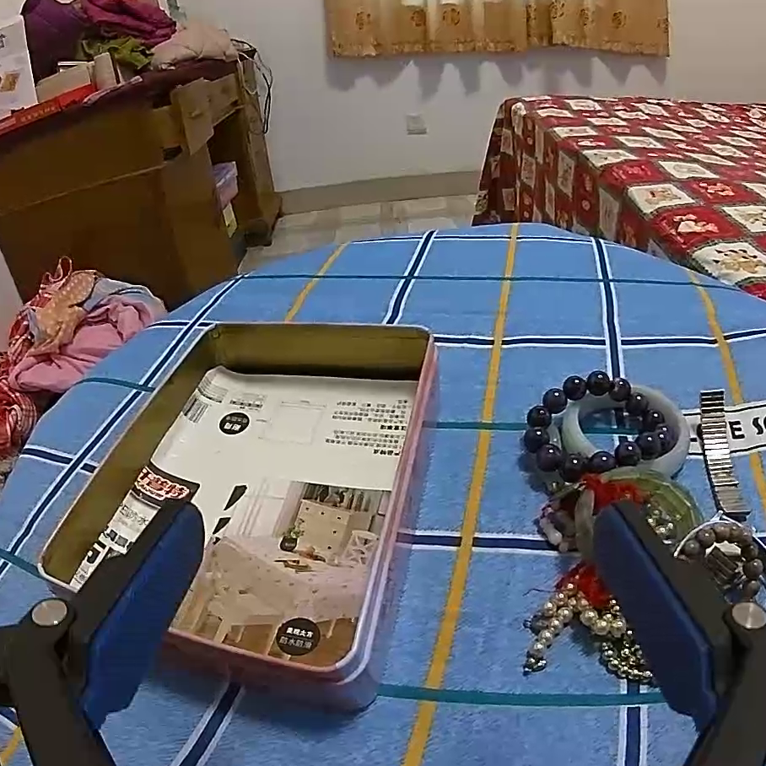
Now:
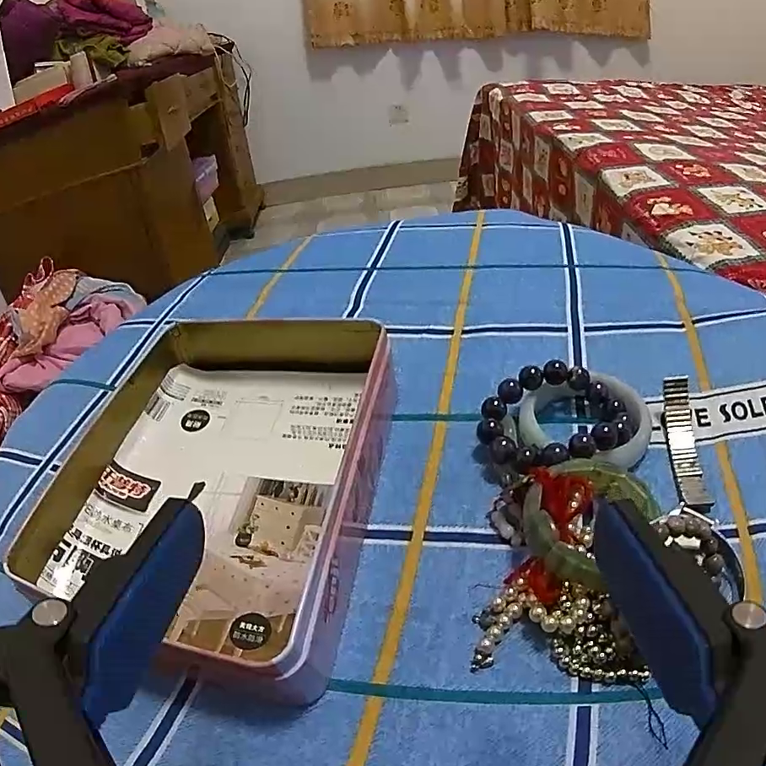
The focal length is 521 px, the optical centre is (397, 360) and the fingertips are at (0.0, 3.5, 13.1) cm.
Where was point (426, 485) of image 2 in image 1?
[473, 491]
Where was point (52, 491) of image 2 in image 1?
[88, 491]
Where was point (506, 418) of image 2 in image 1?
[551, 427]
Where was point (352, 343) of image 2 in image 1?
[395, 350]
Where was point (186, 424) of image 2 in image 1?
[225, 427]
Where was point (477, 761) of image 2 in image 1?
[532, 762]
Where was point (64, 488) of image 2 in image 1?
[100, 489]
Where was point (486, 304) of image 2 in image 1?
[523, 315]
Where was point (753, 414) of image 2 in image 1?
out of view
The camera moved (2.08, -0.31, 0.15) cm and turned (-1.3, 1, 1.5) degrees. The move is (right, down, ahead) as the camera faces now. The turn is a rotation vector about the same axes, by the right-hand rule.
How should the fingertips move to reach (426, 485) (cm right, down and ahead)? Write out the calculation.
Same point in image 1: (473, 491)
Lens distortion: small
Corrected for the turn = (473, 491) rotated by (1.3, -1, -1.5) degrees = (467, 476)
Parallax in x = 467 - 426 = 41 px
Pixels from centre = 467 - 397 = 70 px
Depth = (focal length * move right - pixels from centre * move ahead) / parallax = (521 * 2.08 - 70 * 0.15) / 41 = (1083.68 - 10.5) / 41 = 1073.18 / 41 = 26.2 cm
Right of the camera = (x - centre x) * depth / focal length = (426 - 397) * 26.2 / 521 = 1.5 cm
Down from the camera = (y - centre y) * depth / focal length = (485 - 360) * 26.2 / 521 = 6.3 cm
Offset = (right, down, depth) - fingertips = (1.5, 6.3, 26.2) - (0.0, 3.5, 13.1) = (1.5, 2.8, 13.1) cm
Between the fingers? no
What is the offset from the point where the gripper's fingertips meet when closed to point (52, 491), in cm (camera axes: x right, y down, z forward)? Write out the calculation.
Same point in image 1: (88, 491)
Lens distortion: too large to triangulate
Estimated depth ~ 21.1 cm
Right of the camera ~ -17.1 cm
Down from the camera ~ 6.5 cm
Offset = (right, down, depth) - fingertips = (-17.1, 6.5, 21.1) - (0.0, 3.5, 13.1) = (-17.1, 3.0, 8.0) cm
Between the fingers? no
